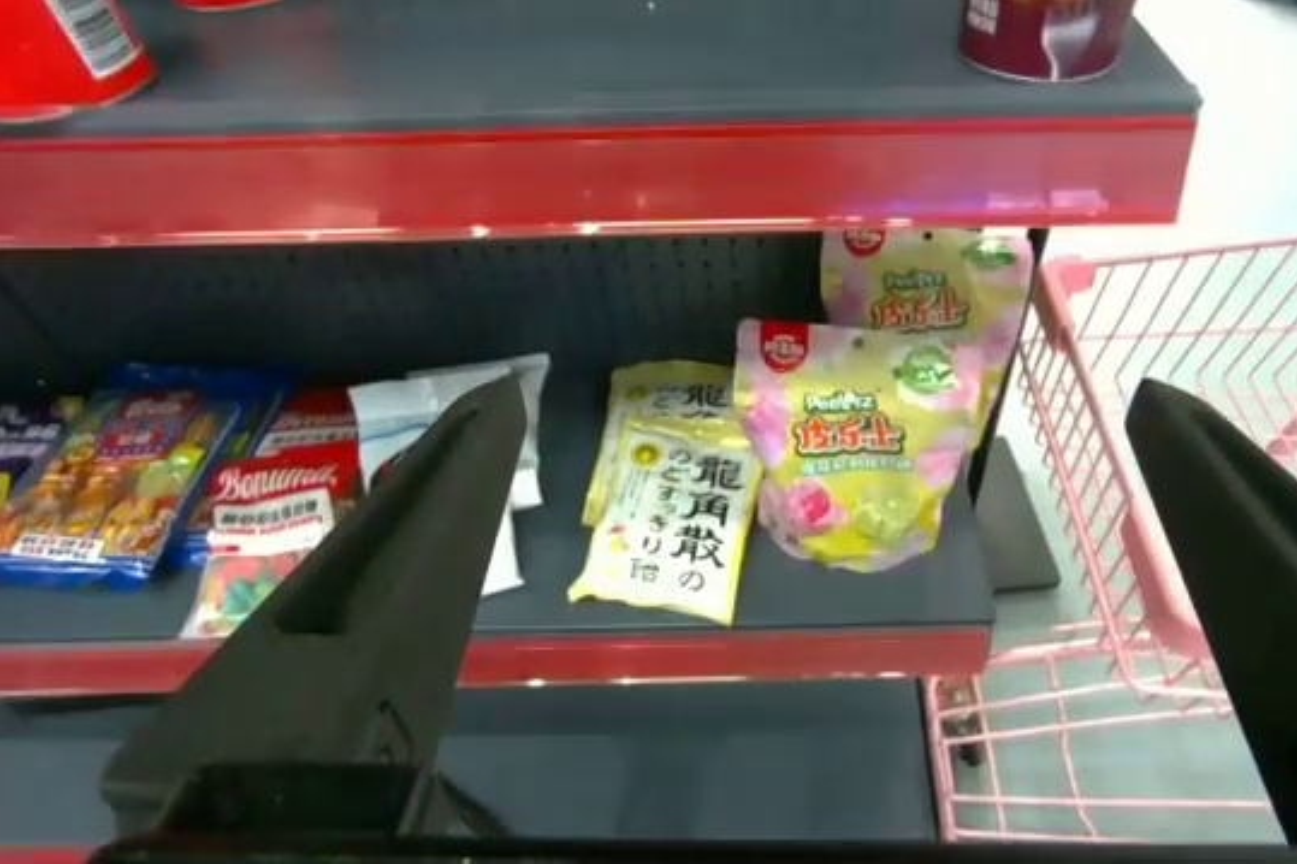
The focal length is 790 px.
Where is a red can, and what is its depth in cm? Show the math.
Location: (1035, 37)
Endpoints: (961, 39), (1122, 39)
Apparent size = 1122 − 961 = 161 px
Real size ≈ 6.0 cm
Depth = focal length × real size / apparent size = 790 × 6.0 / 161 = 29.4 cm
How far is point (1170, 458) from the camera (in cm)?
11.2
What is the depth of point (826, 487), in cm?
59.1
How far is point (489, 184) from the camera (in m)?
0.306
